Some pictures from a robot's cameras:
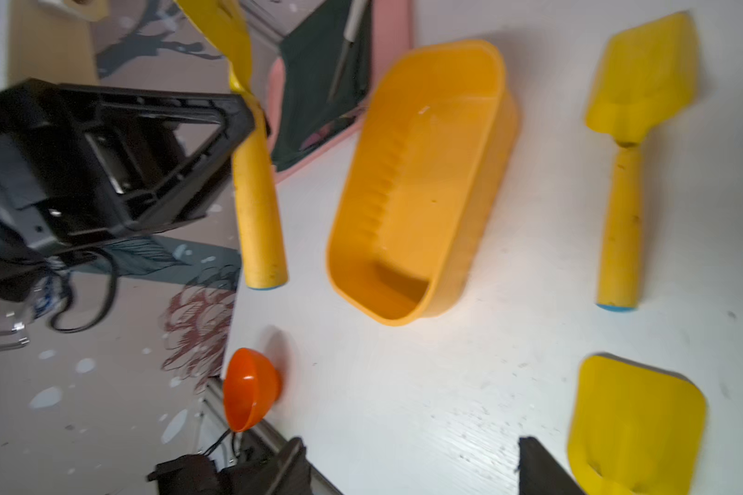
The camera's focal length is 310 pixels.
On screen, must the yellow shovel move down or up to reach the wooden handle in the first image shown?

Down

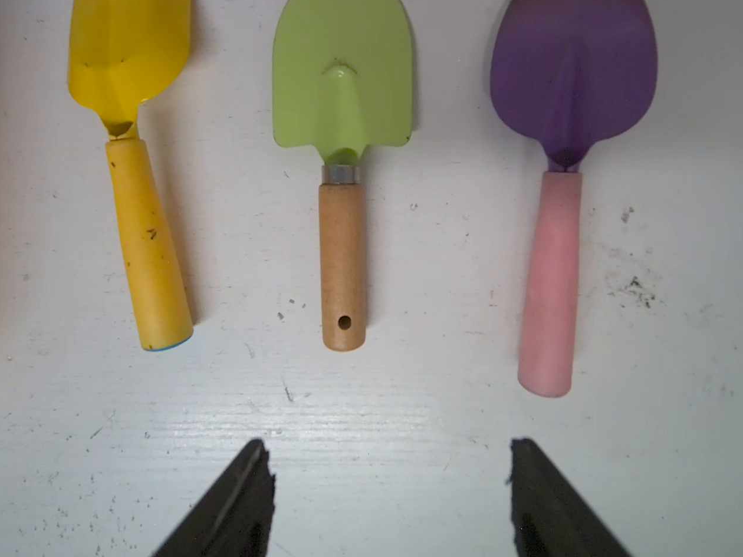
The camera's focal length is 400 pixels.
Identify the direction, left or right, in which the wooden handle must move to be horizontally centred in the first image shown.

Left

